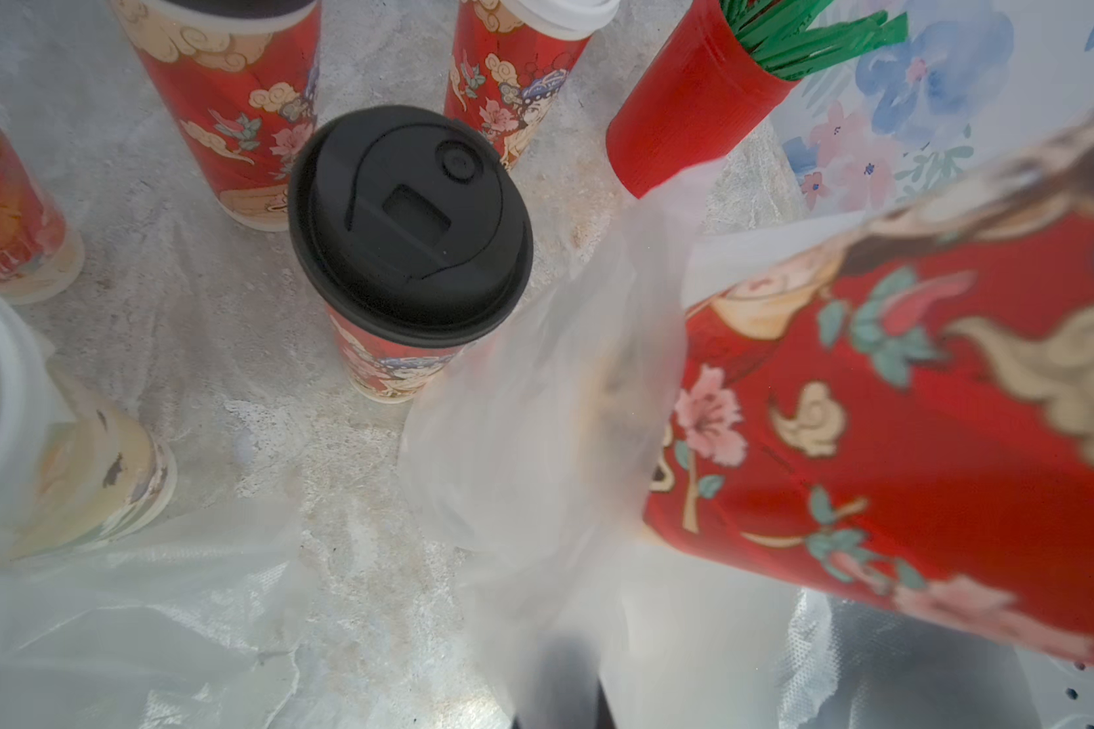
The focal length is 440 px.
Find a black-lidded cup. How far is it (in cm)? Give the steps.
Pixel: (411, 225)
Edges: (313, 284), (519, 194)
Apparent span = √((519 - 313)² + (284 - 194)²) = 225 px
True span ≈ 8.0 cm
Distance = focal length · true span / apparent span = 440 · 8.0 / 225 = 15.6 cm
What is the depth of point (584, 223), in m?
0.405
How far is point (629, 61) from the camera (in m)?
0.470
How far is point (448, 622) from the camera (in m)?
0.297
